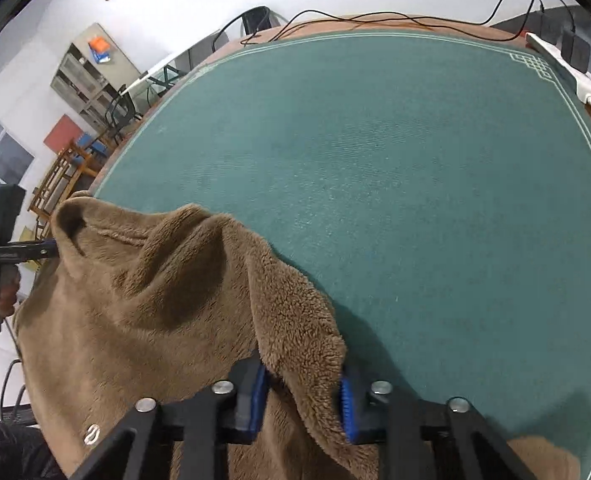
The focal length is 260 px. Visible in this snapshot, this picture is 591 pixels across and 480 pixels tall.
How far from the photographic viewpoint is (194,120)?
0.297m

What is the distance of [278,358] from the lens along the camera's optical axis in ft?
0.284

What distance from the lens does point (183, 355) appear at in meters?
0.130

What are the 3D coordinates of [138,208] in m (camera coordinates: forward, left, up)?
(0.242, 0.169, 0.039)

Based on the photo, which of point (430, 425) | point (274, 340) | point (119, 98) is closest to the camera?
point (430, 425)

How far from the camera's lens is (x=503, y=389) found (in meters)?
0.071

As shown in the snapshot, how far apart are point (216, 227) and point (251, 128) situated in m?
0.122

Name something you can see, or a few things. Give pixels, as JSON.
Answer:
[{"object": "power strip", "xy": [567, 69]}]

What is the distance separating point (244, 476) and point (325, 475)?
0.041 meters

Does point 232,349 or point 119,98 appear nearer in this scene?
point 232,349

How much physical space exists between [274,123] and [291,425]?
0.730ft

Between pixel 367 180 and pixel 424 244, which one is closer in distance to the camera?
pixel 424 244

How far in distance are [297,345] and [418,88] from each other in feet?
0.736

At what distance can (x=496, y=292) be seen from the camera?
93 mm

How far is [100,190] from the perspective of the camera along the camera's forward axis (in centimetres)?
34.5

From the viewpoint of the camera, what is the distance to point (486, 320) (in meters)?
0.089

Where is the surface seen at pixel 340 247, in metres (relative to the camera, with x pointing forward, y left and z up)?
(0.134, -0.023, -0.004)

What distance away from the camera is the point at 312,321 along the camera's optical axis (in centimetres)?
9.5
